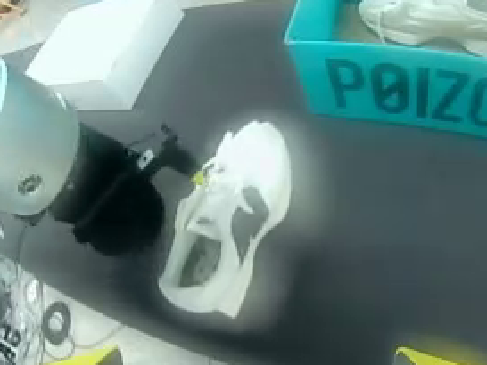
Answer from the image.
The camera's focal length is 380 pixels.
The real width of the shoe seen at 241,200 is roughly 0.115 metres.
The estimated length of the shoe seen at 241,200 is 0.278 metres.
